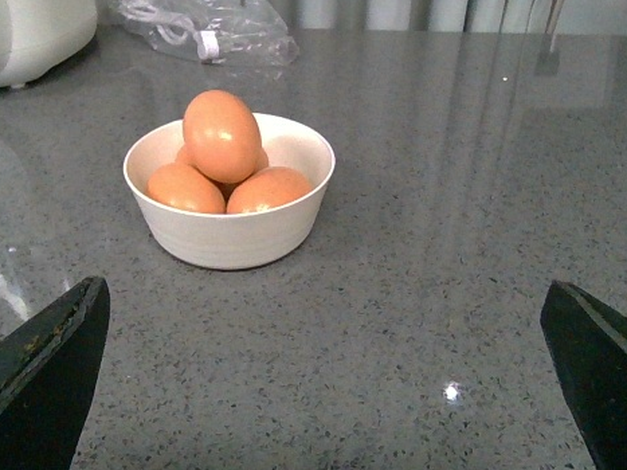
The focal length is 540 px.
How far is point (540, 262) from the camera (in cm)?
30.1
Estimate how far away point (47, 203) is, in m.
0.350
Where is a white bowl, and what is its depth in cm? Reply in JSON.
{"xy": [220, 242], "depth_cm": 27.2}
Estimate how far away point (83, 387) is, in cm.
9.0
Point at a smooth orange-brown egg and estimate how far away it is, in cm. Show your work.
Location: (179, 185)
Edges: (150, 178), (221, 196)
Span in pixels = √((221 - 150)² + (196 - 178)²) = 73 px
True span ≈ 4.2 cm
Distance from the camera = focal length × true span / span in pixels = 540 × 4.2 / 73 = 31.1 cm
